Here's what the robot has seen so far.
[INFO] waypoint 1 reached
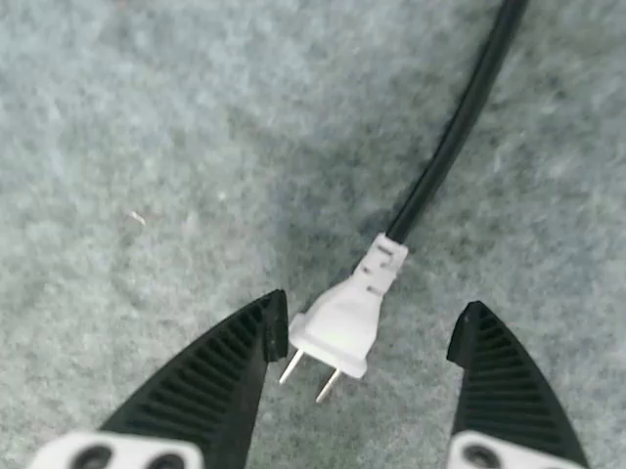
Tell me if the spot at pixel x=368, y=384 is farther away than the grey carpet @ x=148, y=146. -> yes
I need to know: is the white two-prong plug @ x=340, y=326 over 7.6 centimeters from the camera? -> yes
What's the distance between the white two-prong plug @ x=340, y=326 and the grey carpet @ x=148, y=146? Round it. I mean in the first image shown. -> around 7 centimeters
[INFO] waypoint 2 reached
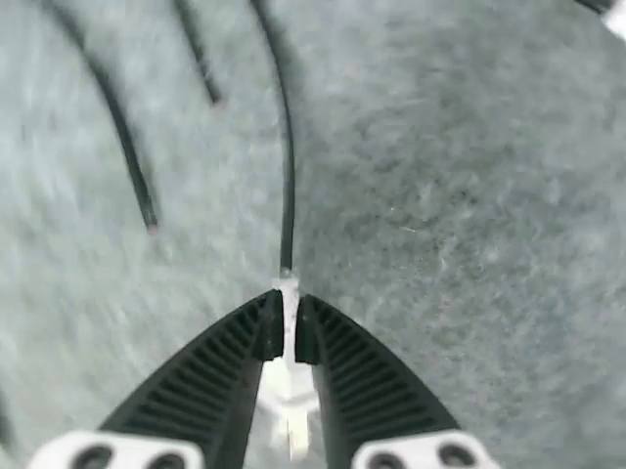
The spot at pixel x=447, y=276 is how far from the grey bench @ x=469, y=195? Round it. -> around 3 centimeters
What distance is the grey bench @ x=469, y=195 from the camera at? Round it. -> around 15 centimeters
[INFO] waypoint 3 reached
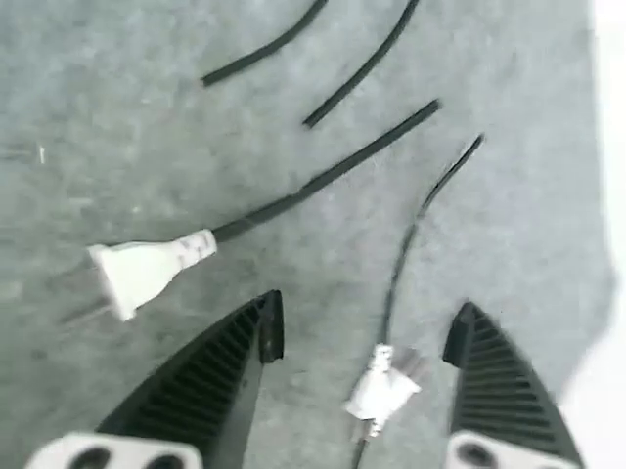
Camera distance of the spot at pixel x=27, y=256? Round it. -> around 13 centimeters
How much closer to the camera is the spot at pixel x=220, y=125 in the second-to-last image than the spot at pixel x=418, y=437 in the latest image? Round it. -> 14 centimeters
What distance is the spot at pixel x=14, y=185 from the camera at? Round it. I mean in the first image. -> around 12 centimeters
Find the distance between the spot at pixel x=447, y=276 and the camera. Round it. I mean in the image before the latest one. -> around 15 centimeters
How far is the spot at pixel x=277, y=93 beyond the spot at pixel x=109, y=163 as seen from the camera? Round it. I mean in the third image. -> around 4 centimeters
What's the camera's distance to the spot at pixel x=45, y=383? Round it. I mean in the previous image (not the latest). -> around 17 centimeters
